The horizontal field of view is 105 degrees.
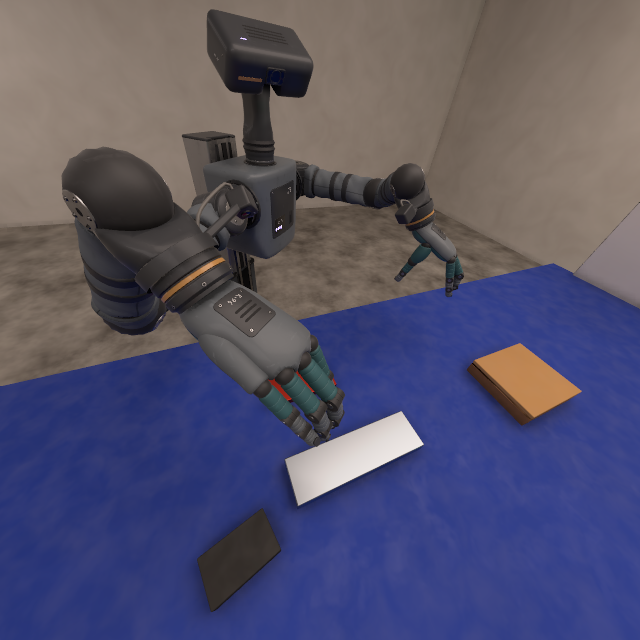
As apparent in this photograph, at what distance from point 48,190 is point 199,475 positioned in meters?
3.77

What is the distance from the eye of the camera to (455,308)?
0.84 m

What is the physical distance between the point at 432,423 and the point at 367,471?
0.639ft

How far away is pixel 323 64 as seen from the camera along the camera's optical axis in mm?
2751

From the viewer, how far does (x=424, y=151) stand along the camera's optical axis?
3899 mm

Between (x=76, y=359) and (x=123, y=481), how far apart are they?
63.64 inches

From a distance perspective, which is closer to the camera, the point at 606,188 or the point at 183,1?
the point at 183,1

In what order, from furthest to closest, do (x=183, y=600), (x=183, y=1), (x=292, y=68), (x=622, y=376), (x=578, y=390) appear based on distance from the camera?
(x=183, y=1) > (x=622, y=376) > (x=578, y=390) > (x=292, y=68) > (x=183, y=600)

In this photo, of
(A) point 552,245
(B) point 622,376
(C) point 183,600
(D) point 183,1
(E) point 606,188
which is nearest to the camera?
(C) point 183,600

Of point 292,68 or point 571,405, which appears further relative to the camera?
point 571,405

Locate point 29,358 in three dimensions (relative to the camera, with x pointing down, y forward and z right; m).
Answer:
(0.236, 1.499, -1.781)

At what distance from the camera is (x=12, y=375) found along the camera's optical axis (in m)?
1.41

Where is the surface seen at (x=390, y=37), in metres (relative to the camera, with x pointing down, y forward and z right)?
(-3.261, 2.822, 0.814)

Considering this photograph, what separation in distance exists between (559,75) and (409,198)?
3798 mm

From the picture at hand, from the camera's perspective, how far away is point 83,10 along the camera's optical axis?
1976mm

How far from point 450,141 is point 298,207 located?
250.9 cm

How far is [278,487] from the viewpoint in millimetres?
426

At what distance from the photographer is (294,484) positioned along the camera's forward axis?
41.0 cm

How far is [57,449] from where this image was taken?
442 millimetres

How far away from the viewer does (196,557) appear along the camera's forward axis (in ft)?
1.17

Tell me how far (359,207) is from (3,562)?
437.3cm

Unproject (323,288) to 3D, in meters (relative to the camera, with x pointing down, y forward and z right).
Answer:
(-0.293, 2.270, 0.033)

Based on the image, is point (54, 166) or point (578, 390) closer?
point (578, 390)
